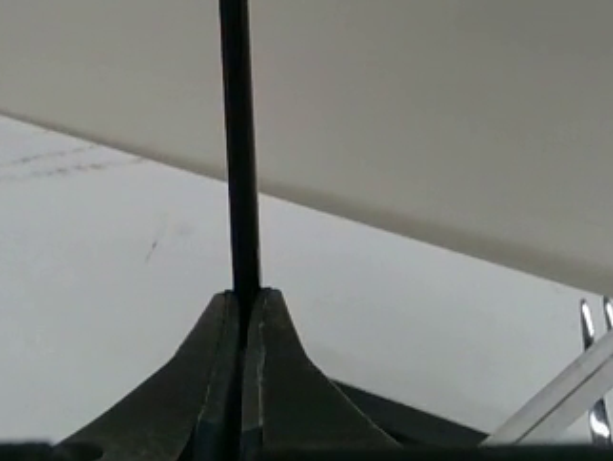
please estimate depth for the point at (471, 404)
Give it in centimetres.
Roughly 36.9 cm from the viewpoint.
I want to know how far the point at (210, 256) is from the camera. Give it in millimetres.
434 mm.
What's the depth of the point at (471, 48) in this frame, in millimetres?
340 mm.
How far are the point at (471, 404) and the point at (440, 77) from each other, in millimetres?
It's about 158 mm.
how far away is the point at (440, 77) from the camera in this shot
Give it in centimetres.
About 35.8 cm from the camera.
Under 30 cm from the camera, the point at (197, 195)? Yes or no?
No.
